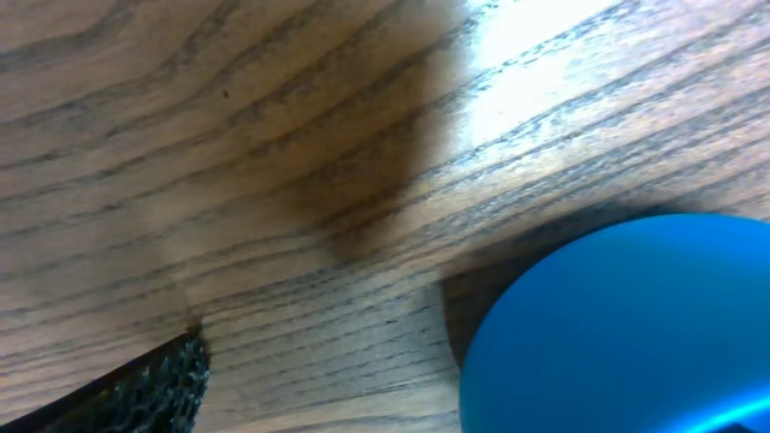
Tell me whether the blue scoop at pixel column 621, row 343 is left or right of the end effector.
right
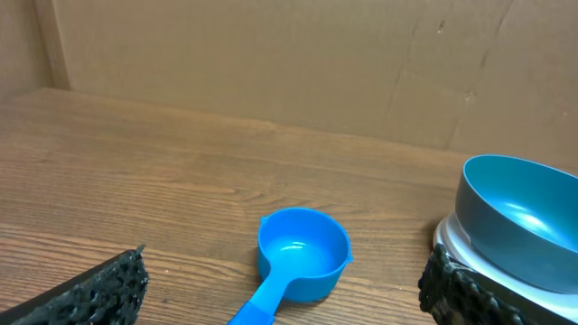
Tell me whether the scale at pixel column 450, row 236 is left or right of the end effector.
right
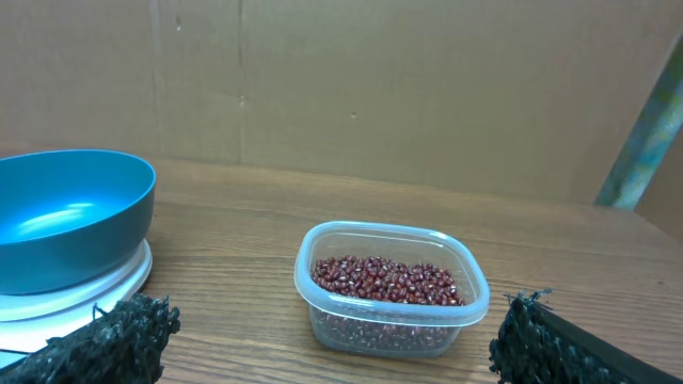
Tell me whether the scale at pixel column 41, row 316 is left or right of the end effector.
left
